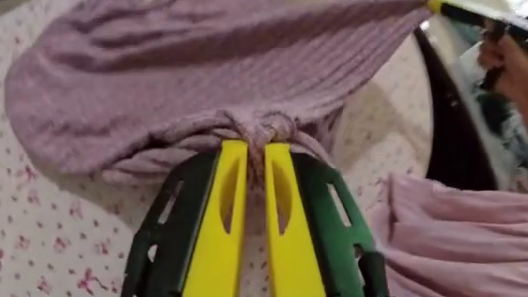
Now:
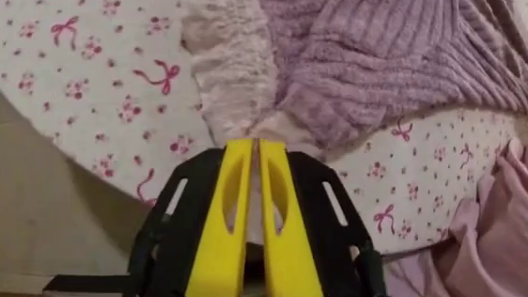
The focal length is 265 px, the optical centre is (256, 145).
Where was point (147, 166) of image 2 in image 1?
out of view
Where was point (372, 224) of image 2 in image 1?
out of view
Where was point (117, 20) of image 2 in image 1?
out of view
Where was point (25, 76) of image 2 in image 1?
out of view
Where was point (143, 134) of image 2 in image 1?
out of view
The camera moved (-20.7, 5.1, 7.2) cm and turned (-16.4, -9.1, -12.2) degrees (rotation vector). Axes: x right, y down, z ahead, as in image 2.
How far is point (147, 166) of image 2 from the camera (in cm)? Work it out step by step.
In image 1: out of view, so can't triangulate
Depth by eye ~ 18.7 cm
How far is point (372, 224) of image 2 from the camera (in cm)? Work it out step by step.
In image 1: out of view, so can't triangulate
Depth by eye ~ 23.1 cm
